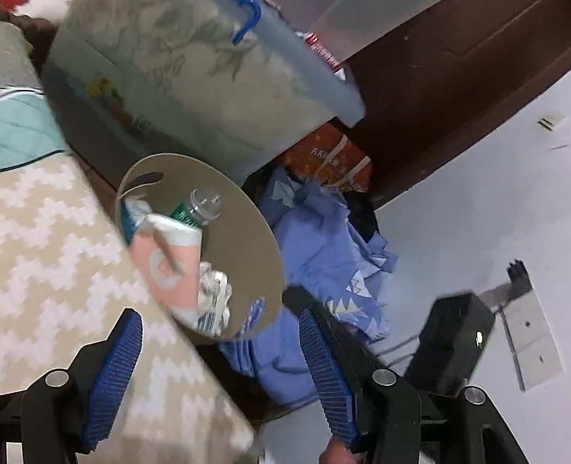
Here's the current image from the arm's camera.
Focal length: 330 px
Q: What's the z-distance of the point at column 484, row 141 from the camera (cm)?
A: 100 cm
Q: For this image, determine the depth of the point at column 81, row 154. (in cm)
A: 47 cm
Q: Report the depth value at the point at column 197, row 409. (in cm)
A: 20 cm
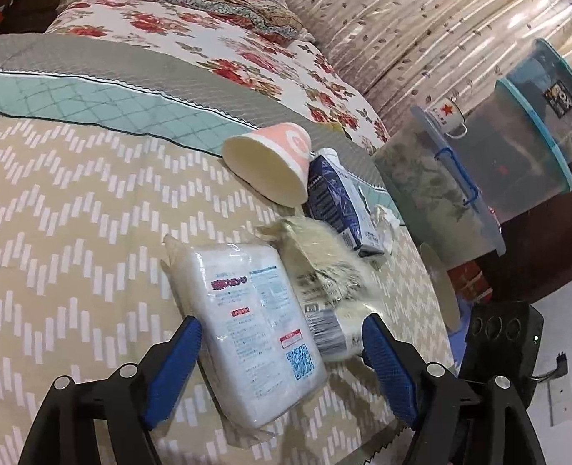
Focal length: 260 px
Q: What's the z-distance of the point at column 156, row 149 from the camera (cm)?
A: 19 cm
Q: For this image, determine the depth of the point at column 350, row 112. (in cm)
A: 103 cm
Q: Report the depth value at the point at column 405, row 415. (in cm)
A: 6 cm
